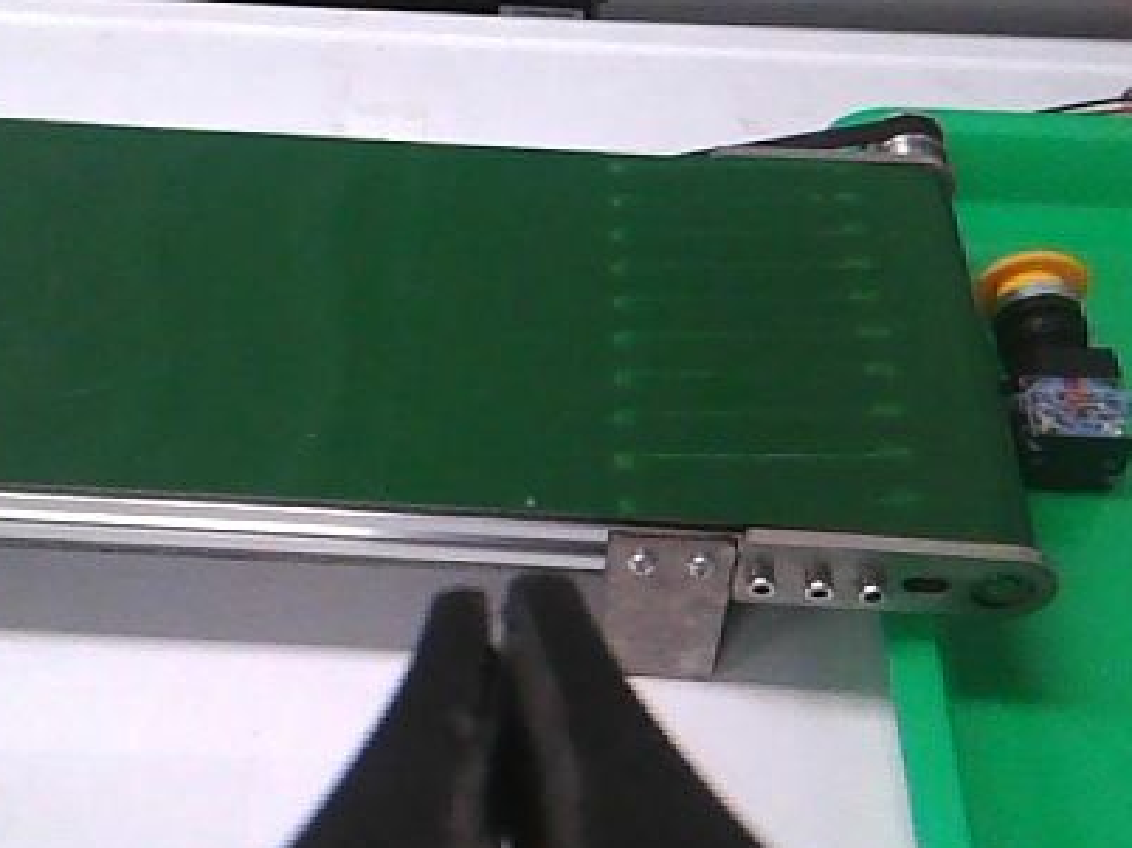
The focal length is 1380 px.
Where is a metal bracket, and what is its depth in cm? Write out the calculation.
Location: (665, 598)
Edges: (607, 599), (727, 607)
Apparent size = √((727 - 607)² + (607 - 599)²) = 120 px
Actual size ≈ 3.3 cm
Depth = focal length · actual size / apparent size = 1380 · 3.3 / 120 = 38.0 cm
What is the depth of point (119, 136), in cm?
45.7
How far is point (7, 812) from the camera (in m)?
0.37
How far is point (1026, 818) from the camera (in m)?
0.37
